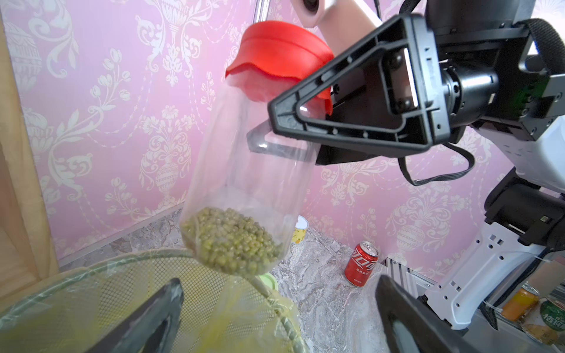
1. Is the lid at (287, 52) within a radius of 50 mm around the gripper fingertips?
no
